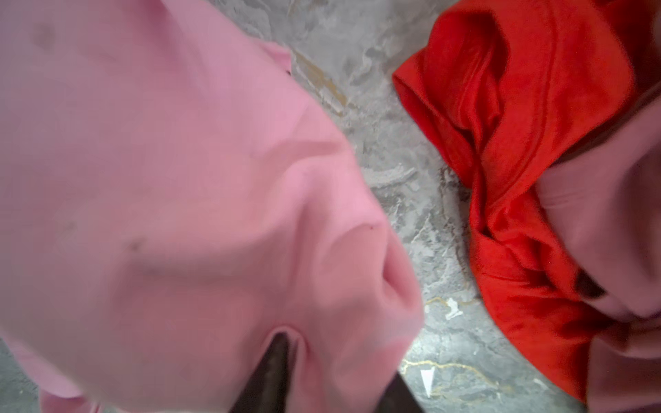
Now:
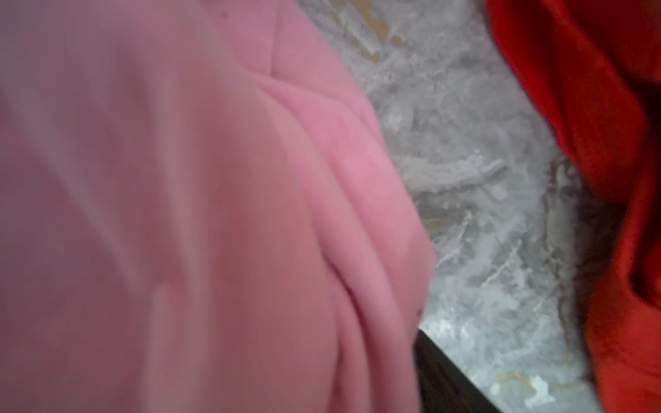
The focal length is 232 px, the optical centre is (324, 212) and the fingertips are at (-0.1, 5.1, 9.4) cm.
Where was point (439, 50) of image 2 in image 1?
[374, 110]
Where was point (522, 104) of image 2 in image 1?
[421, 137]
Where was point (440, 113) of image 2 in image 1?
[378, 143]
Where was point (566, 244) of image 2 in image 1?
[455, 214]
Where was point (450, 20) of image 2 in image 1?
[379, 95]
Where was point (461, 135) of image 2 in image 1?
[390, 155]
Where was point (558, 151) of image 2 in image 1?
[443, 162]
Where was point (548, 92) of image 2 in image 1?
[432, 131]
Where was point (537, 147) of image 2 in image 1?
[432, 160]
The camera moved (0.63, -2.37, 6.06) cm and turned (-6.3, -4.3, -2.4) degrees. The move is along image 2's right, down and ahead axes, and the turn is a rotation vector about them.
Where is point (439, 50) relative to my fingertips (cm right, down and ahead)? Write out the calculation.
Same point in image 1: (374, 110)
Lens distortion: small
Without the rotation = (374, 110) rotated by (6.3, 4.3, 2.4) degrees = (401, 78)
Shift in x = 401 - 439 = -38 px
Pixels from centre = 401 - 324 = 77 px
Depth = (focal length * move right - pixels from centre * move ahead) / shift = (232 * 0.63 - 77 * 6.06) / (-38) = (146.16 - 466.62) / (-38) = -320.46 / (-38) = 8.4 cm
Right of the camera ~ 4.2 cm
Down from the camera ~ -5.5 cm
From the fingertips = (right, down, depth) - fingertips = (4.2, -5.5, 8.4) - (-0.1, 5.1, 9.4) = (4.3, -10.6, -1.0) cm
Between the fingers? no
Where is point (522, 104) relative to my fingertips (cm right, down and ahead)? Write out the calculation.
Same point in image 1: (421, 137)
Lens distortion: small
Without the rotation = (421, 137) rotated by (6.3, 4.3, 2.4) degrees = (451, 109)
Shift in x = 451 - 522 = -71 px
Pixels from centre = 451 - 324 = 127 px
Depth = (focal length * move right - pixels from centre * move ahead) / shift = (232 * 0.63 - 127 * 6.06) / (-71) = (146.16 - 769.62) / (-71) = -623.46 / (-71) = 8.8 cm
Right of the camera ~ 7.6 cm
Down from the camera ~ -3.9 cm
From the fingertips = (right, down, depth) - fingertips = (7.6, -3.9, 8.8) - (-0.1, 5.1, 9.4) = (7.7, -9.0, -0.6) cm
Between the fingers? no
